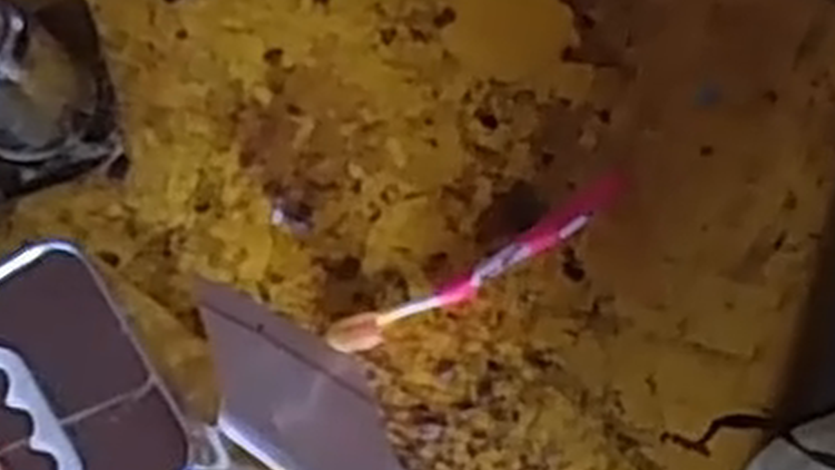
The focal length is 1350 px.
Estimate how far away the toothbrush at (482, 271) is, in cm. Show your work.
Opposite edges: (333, 348), (616, 195)
Actual span across the line of sight ≈ 17.3 cm
Apparent span = √((616 − 333)² + (348 − 195)²) = 322 px
Distance from the camera = focal length × actual span ÷ apparent span = 1350 × 17.3 ÷ 322 = 72.5 cm
